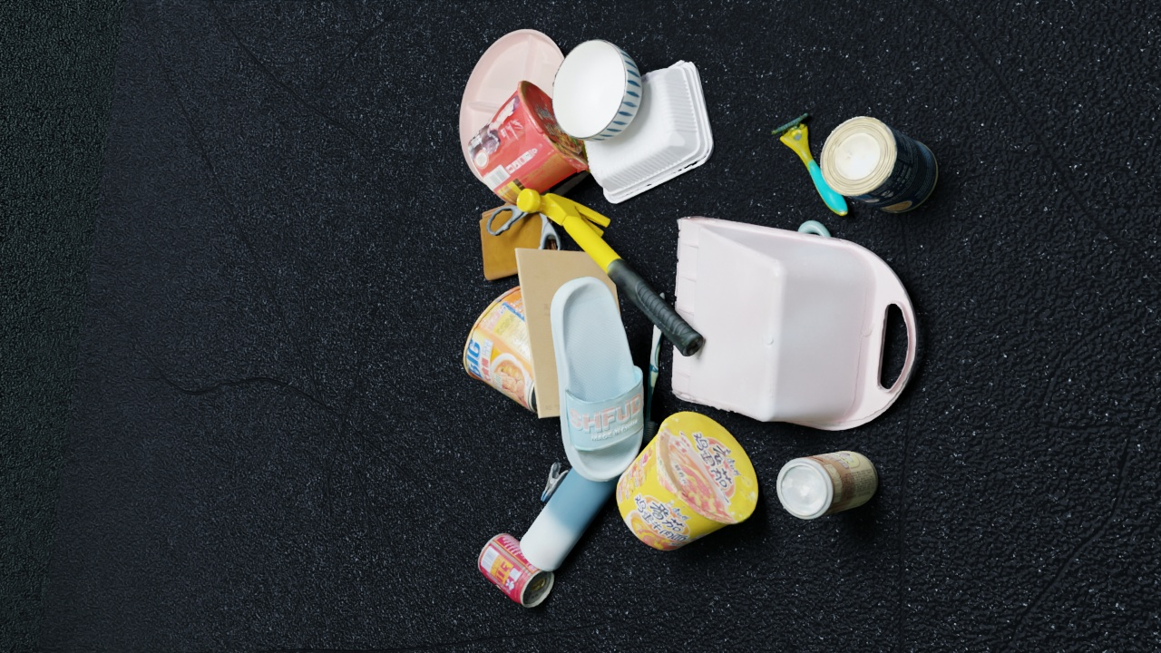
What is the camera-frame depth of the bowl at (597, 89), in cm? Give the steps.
Edge pixels: (597, 39), (597, 140)
Real size parallel to the image plane ≈ 12.2 cm
Size in the image = 140 - 39 = 101 px
Focal length ≈ 830 px
Distance from the camera = focal length * real size / size in the image = 830 * 12.2 / 101 = 100.3 cm
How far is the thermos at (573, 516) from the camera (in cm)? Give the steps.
Edge pixels: (582, 476), (542, 570)
Real size parallel to the image plane ≈ 13.4 cm
Size in the image = sqrt((582 - 542)^2 + (570 - 476)^2) = 102 px
Distance from the camera = focal length * real size / size in the image = 830 * 13.4 / 102 = 109.0 cm
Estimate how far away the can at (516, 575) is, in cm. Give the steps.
Edge pixels: (486, 543), (545, 598)
Real size parallel to the image plane ≈ 11.3 cm
Size in the image = sqrt((545 - 486)^2 + (598 - 543)^2) = 81 px
Distance from the camera = focal length * real size / size in the image = 830 * 11.3 / 81 = 115.8 cm
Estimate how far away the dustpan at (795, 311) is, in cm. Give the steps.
Edge pixels: (672, 358), (916, 358)
Real size parallel to the image plane ≈ 26.8 cm
Size in the image = 916 - 672 = 244 px
Distance from the camera = focal length * real size / size in the image = 830 * 26.8 / 244 = 91.2 cm
